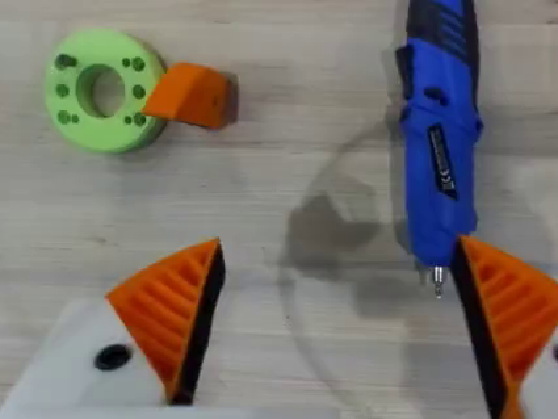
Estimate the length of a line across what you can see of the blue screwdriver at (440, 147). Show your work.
Actual span ≈ 4.4 cm
Edge pixels: (405, 149), (473, 146)
Apparent span = sqrt((473 - 405)^2 + (149 - 146)^2) = 68 px
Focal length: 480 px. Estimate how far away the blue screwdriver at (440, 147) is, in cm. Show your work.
Depth = focal length * actual span / apparent span = 480 * 4.4 / 68 = 31.1 cm
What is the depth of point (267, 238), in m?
0.372
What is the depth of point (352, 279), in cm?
37.1
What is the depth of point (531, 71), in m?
0.340
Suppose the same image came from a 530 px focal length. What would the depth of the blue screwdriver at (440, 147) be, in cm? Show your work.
Depth = focal length * actual span / apparent span = 530 * 4.4 / 68 = 34.3 cm
